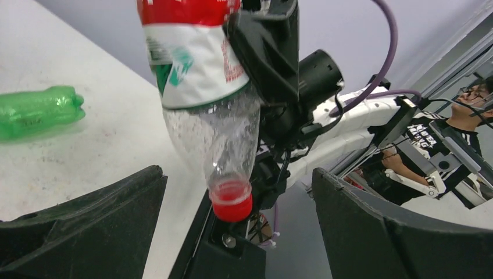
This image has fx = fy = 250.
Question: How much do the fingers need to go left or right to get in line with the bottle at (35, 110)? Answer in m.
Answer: Left 0.30 meters

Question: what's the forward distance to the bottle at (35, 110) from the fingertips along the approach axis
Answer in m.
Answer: 0.18 meters

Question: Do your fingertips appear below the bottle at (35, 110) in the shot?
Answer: Yes

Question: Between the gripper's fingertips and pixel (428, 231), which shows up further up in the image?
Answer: The gripper's fingertips

